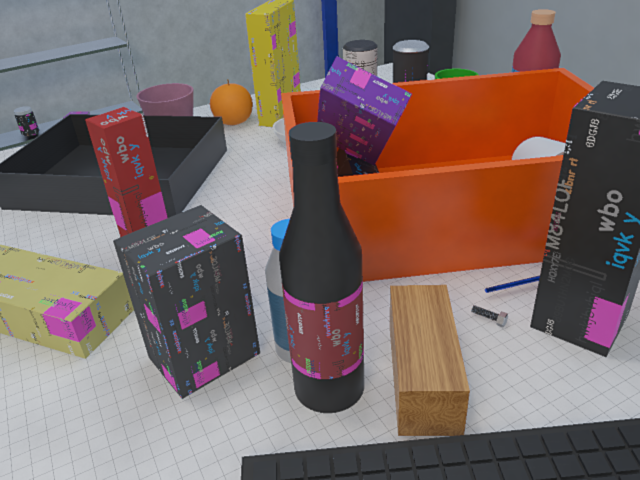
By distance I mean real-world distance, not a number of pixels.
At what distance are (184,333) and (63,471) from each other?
134mm

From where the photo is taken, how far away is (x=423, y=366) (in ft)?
1.43

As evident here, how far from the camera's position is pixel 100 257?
673 mm

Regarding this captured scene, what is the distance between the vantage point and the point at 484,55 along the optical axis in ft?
10.96

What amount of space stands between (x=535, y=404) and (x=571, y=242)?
0.13 meters

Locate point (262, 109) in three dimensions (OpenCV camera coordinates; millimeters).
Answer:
(-95, -216, 956)

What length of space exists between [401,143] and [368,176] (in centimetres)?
27.1

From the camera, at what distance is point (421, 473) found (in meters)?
0.40

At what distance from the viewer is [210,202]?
767 millimetres

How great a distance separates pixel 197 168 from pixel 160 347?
1.212ft

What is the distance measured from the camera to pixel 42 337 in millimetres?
542

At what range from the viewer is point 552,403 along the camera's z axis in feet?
1.52

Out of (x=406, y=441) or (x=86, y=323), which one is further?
(x=86, y=323)

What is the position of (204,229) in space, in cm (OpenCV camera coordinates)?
(-9.3, -0.8, 46.3)

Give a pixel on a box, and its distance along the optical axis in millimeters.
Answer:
(273,57), 899 millimeters

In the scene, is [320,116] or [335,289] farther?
[320,116]

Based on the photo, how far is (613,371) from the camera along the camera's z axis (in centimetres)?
48.6

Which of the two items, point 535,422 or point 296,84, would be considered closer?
point 535,422
